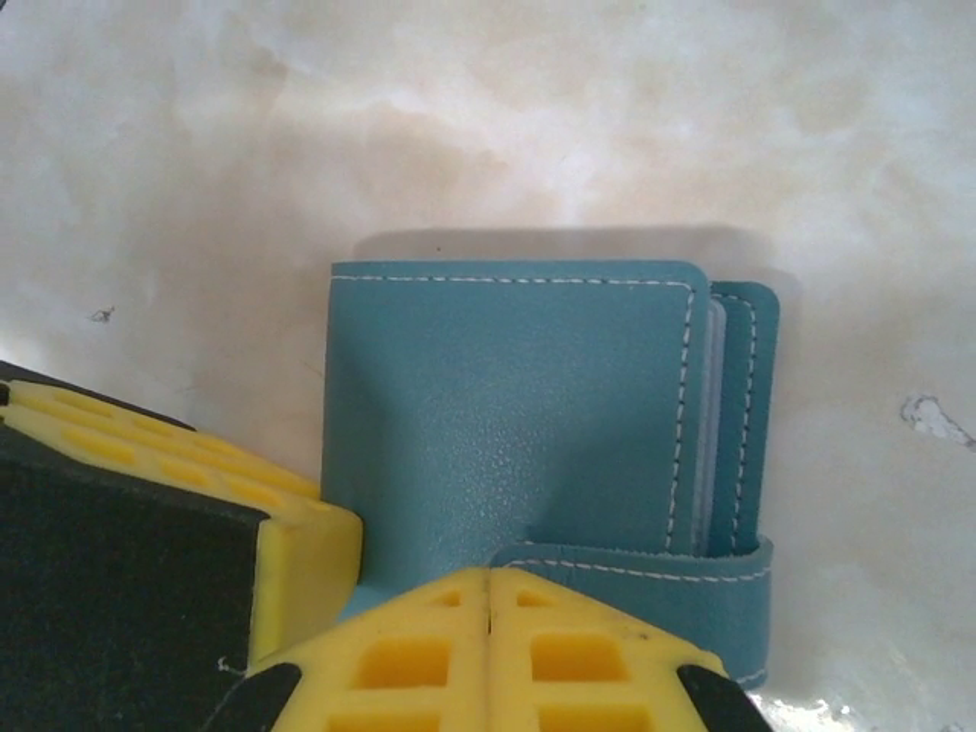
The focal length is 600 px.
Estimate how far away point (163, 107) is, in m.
0.143
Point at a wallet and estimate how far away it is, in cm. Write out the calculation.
Pixel: (557, 420)
Endpoints: (323, 462), (761, 475)
Span in pixels = sqrt((761 - 323)^2 + (475 - 462)^2) = 438 px
True span ≈ 8.0 cm
Distance from the camera = focal length * true span / span in pixels = 600 * 8.0 / 438 = 11.0 cm
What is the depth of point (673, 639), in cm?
6.8
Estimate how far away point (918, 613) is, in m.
0.099
